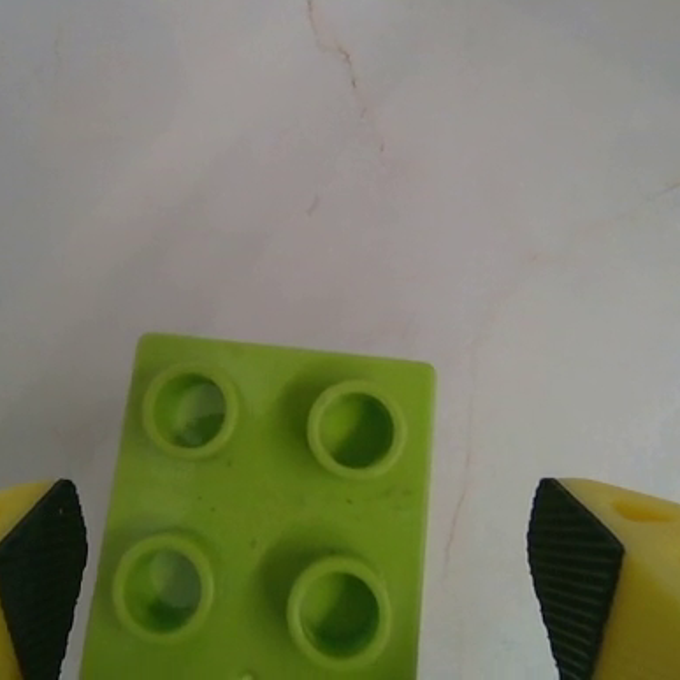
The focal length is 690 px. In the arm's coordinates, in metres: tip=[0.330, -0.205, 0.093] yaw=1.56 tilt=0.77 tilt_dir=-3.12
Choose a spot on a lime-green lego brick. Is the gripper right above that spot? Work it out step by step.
Lime-green lego brick: pixel (267, 487)
Spot straight below the gripper: (305, 514)
Offset right in the image ≈ -0.002 m
Offset up in the image ≈ 0.003 m
Image right, in the arm's axes = (cos(yaw), sin(yaw)) = (cos(1.56), sin(1.56)) = (0.011, 1.000)
Image up, in the arm's axes = (-sin(yaw), cos(yaw)) = (-1.000, 0.011)
Move = offset right * image right + offset up * image up = -0.002 * (0.011, 1.000) + 0.003 * (-1.000, 0.011) = (-0.003, -0.002) m
Goal = tip + move = (0.330, -0.205) + (-0.003, -0.002) = (0.327, -0.207) m
Length of the move = sqrt((-0.003)^2 + (-0.002)^2) = 0.004 m
Lined up (within 0.02 m)? 0.004 < 0.02, so yes
